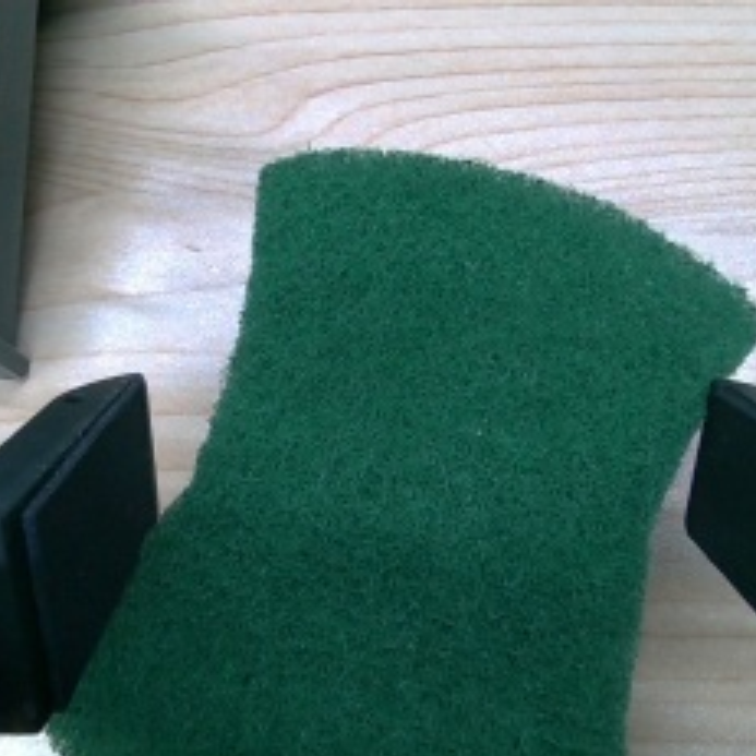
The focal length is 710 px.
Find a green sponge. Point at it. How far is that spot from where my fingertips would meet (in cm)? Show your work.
Where the fingertips would meet: pixel (418, 433), depth ~ 11.2 cm
Green sponge: pixel (374, 630), depth ~ 8.7 cm
Ahead = object depth - fingertip depth = 8.7 - 11.2 = -2.5 cm
Right of the fingertips ~ -0.7 cm
Down from the fingertips ~ 2.3 cm
Total distance = sqrt(ahead**2 + right**2 + down**2) = sqrt((-2.5)**2 + (-0.7)**2 + 2.3**2) = 3.5 cm
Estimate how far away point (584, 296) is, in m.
0.098
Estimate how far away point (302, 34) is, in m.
0.147
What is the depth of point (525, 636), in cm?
8.6
